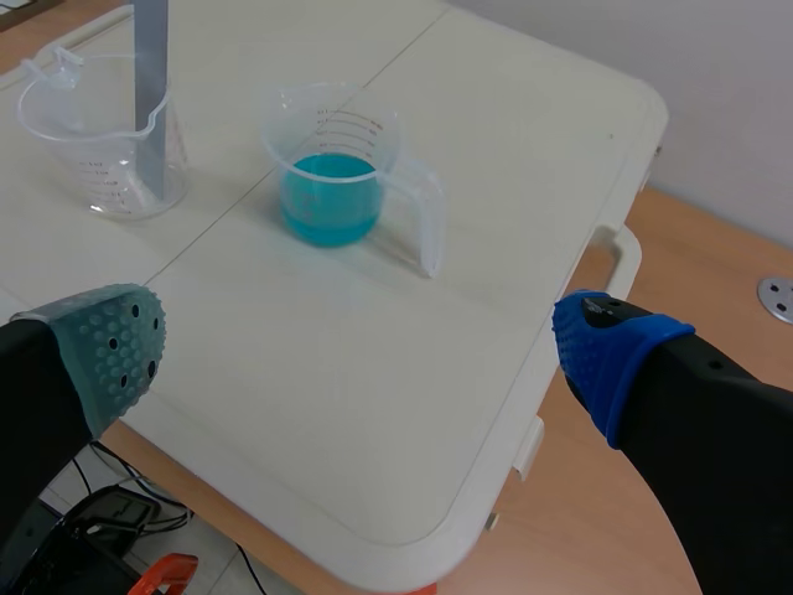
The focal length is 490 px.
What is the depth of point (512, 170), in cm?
42.2
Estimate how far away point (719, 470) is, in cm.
7.0
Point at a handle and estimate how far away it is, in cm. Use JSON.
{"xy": [414, 182], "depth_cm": 31.6}
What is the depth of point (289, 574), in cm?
26.5
